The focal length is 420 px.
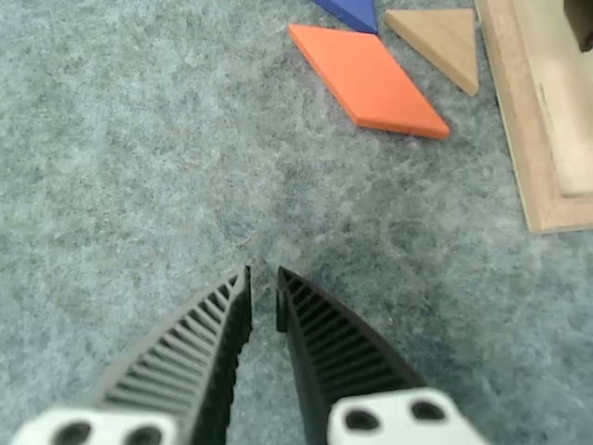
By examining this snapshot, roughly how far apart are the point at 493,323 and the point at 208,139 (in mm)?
119

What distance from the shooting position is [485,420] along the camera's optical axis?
131 mm

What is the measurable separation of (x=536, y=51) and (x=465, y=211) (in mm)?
67

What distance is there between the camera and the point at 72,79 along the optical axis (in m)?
0.170

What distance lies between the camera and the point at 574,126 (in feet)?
0.482

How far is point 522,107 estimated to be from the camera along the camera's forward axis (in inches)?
5.90

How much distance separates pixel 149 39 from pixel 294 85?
0.209 ft

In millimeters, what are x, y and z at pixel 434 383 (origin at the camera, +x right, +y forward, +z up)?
(44, 134, -51)

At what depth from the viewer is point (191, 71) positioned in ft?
0.547

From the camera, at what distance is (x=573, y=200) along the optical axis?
0.459 ft

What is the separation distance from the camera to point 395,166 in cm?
15.3

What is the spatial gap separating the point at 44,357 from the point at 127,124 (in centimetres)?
8.9

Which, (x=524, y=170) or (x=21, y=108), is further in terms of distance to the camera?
(x=21, y=108)

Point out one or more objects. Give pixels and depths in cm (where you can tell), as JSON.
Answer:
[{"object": "dark blue triangle", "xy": [353, 8]}, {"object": "small tan triangle", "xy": [441, 38], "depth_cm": 16.0}, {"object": "orange parallelogram", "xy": [367, 79], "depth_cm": 15.5}]

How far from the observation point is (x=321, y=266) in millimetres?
146

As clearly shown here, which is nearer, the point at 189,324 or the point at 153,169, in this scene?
the point at 189,324

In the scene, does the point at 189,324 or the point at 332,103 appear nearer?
the point at 189,324

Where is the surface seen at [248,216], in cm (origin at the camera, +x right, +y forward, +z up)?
(-1.7, 15.1, 0.3)
